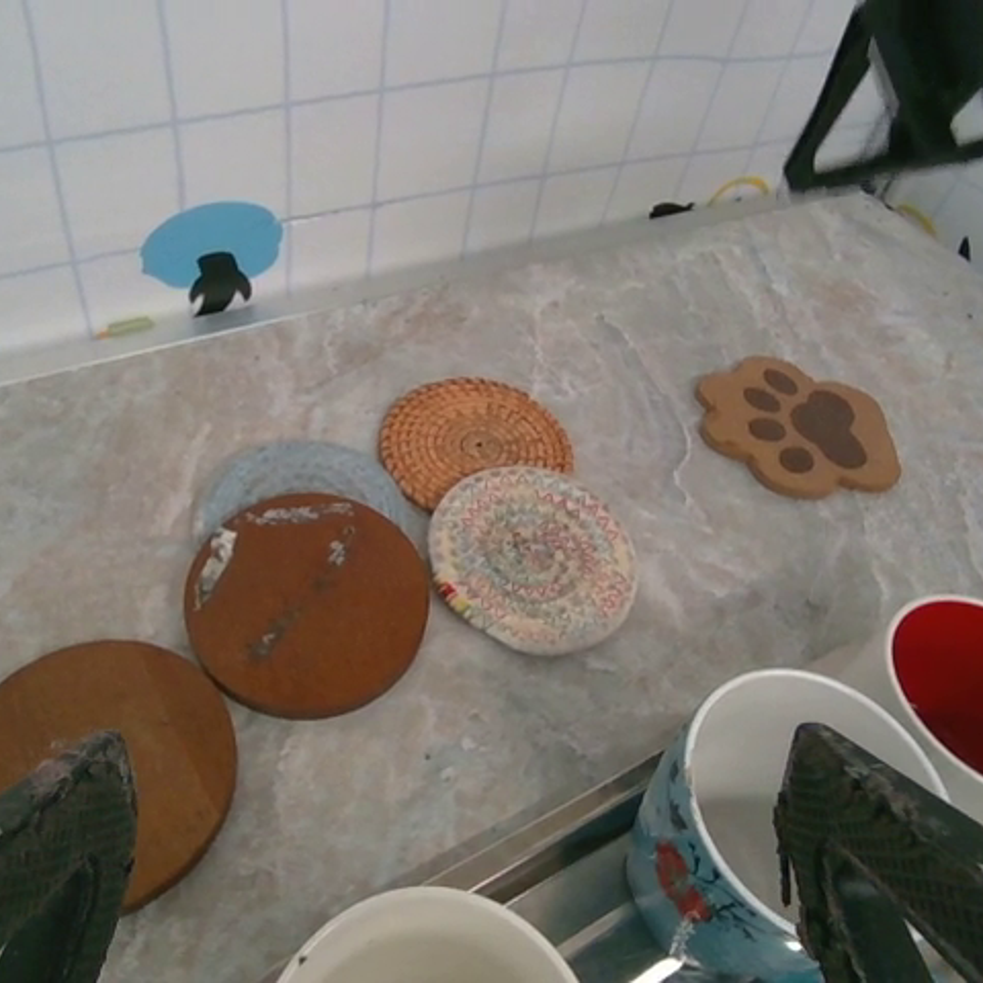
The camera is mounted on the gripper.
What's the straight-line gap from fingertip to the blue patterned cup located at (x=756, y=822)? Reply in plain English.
The distance from the fingertips to the blue patterned cup located at (x=756, y=822) is 27.6 cm.
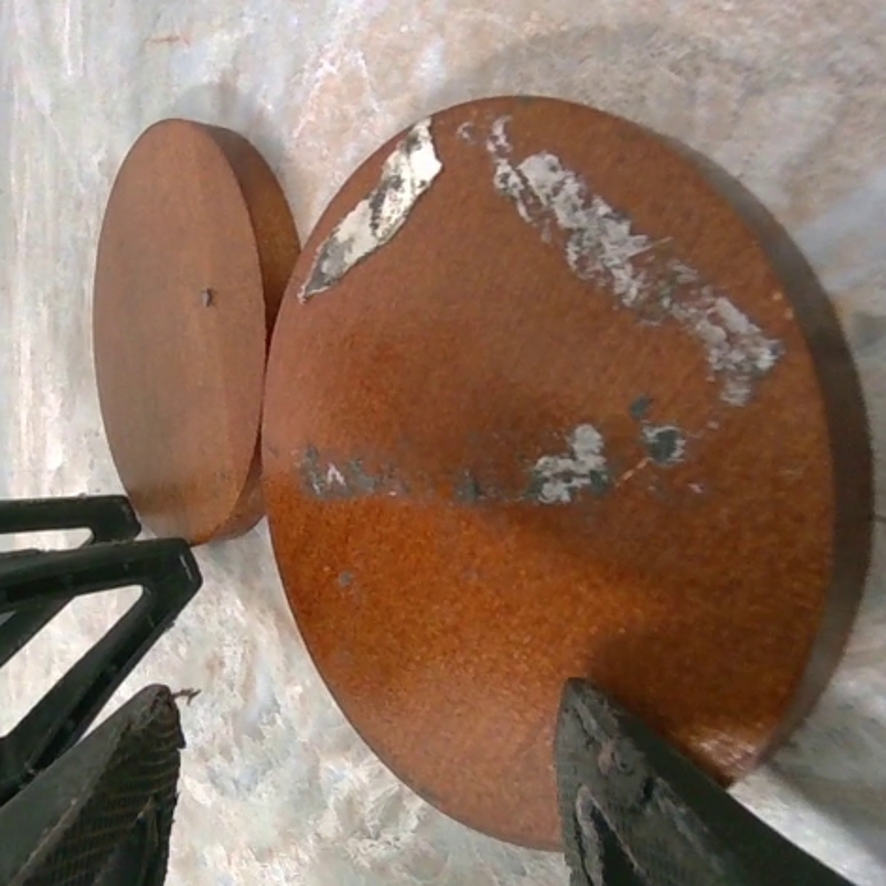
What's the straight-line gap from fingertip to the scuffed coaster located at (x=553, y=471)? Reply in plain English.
The distance from the fingertips to the scuffed coaster located at (x=553, y=471) is 4.0 cm.
